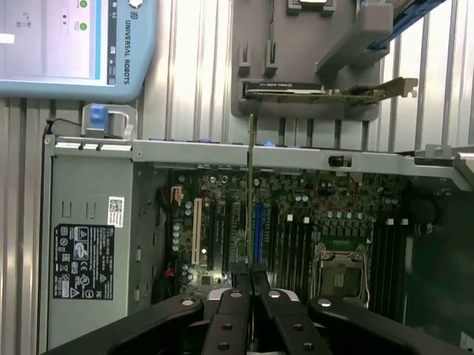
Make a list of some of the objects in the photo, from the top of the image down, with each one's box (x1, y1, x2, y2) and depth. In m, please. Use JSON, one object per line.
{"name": "blue tablet device", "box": [0, 0, 157, 101], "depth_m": 0.370}
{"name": "green computer motherboard", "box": [171, 169, 407, 305], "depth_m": 0.396}

